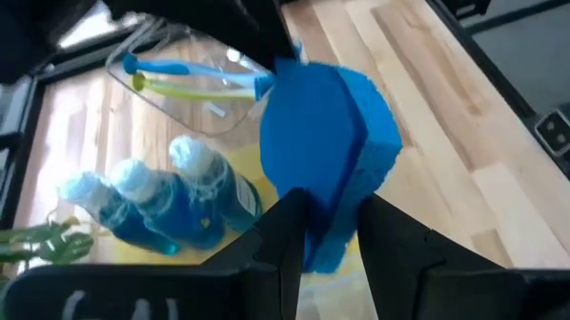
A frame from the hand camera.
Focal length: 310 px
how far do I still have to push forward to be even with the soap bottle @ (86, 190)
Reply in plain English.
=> The along-axis distance from the fingertips to the soap bottle @ (86, 190) works out to 0.141m.
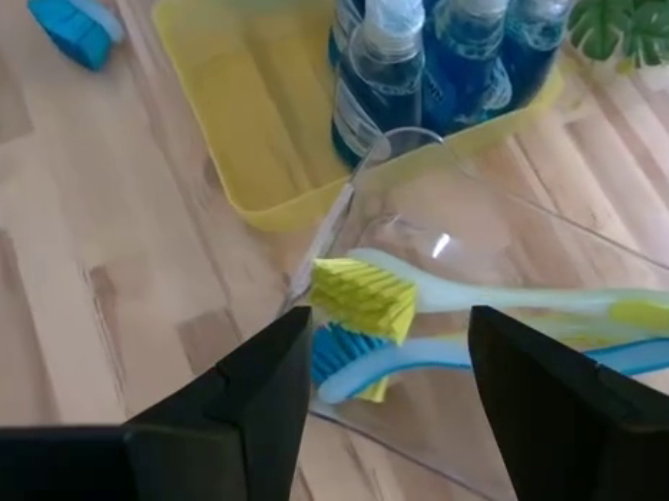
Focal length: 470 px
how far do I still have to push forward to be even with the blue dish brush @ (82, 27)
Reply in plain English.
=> The along-axis distance from the fingertips to the blue dish brush @ (82, 27) works out to 0.303m.
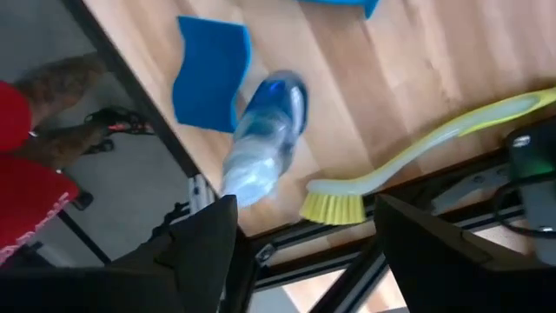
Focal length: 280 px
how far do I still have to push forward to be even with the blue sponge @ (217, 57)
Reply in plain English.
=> The along-axis distance from the fingertips to the blue sponge @ (217, 57) works out to 0.190m.
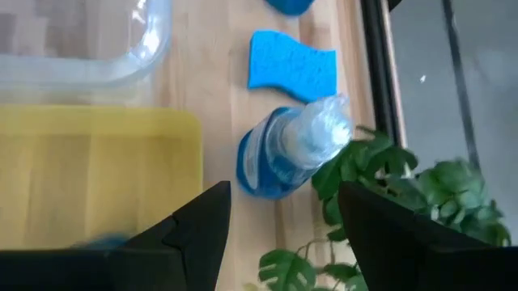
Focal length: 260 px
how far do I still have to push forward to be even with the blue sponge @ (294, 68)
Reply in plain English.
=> The along-axis distance from the fingertips to the blue sponge @ (294, 68) works out to 0.213m.
